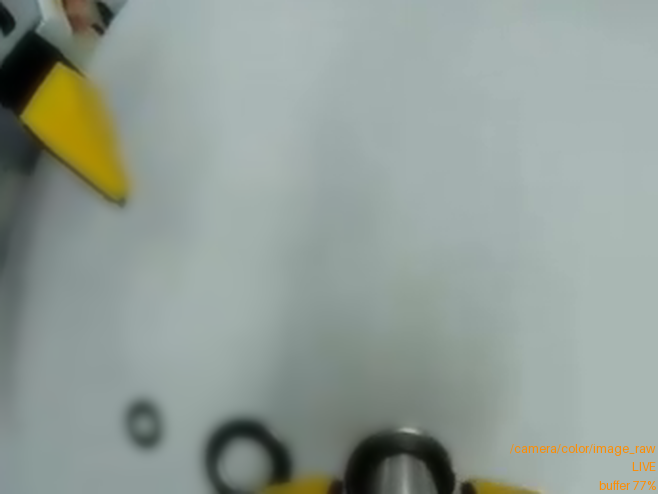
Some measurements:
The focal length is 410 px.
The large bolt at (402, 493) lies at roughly 77 mm from the camera.
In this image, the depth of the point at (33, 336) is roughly 174 mm.
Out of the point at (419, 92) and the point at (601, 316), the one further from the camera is the point at (419, 92).
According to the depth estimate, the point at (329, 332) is 147 mm from the camera.
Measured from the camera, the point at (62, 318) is 172 mm away.
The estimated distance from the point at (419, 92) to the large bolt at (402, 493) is 161 mm.
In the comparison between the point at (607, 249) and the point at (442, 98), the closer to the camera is the point at (607, 249).
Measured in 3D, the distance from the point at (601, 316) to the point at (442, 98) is 116 mm.
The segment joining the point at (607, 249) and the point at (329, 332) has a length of 117 mm.
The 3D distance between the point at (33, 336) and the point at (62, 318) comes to 27 mm.
